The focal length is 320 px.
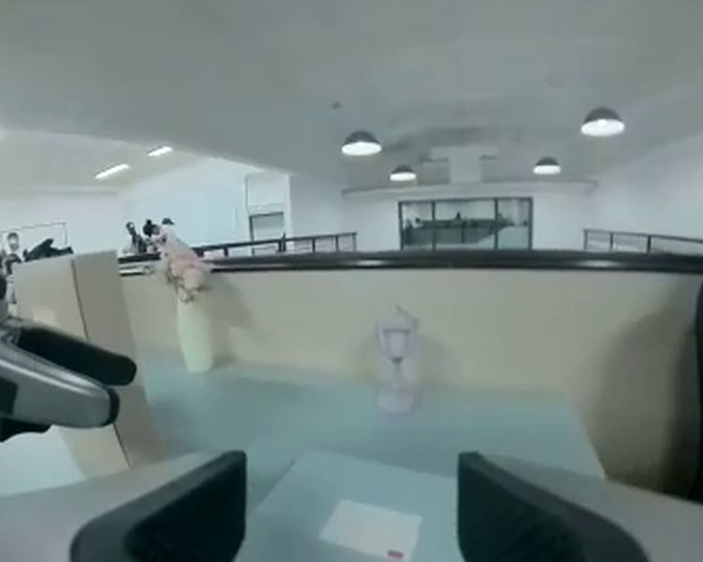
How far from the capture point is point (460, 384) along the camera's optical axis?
1.958 ft

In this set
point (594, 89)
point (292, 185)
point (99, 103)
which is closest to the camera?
point (99, 103)

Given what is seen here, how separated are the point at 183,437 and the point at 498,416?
54.0cm

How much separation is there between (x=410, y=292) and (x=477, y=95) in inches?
199.95

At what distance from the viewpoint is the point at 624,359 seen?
0.47m

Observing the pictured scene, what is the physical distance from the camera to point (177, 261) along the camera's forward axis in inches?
25.34

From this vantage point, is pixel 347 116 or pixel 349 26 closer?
pixel 349 26

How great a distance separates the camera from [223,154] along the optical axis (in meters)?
3.72

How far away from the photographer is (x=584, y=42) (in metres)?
2.67

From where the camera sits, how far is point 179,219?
5.96 m

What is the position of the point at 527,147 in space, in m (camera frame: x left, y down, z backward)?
(-3.639, -2.783, -5.797)

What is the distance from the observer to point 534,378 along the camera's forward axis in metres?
0.54

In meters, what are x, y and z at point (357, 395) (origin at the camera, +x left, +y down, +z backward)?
(-0.013, 0.227, -0.600)

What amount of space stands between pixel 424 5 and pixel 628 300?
11.914ft

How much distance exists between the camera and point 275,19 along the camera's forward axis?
2.72m

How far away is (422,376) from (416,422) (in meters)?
0.14

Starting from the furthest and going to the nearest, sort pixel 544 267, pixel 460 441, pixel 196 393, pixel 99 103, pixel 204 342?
pixel 99 103, pixel 204 342, pixel 196 393, pixel 544 267, pixel 460 441

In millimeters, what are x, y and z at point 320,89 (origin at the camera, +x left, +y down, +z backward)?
(451, -2798, -4189)

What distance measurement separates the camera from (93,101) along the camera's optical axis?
203.5 centimetres

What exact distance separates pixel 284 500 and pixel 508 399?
441mm

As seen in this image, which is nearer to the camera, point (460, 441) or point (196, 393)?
point (460, 441)

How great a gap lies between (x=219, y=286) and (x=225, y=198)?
5682 mm
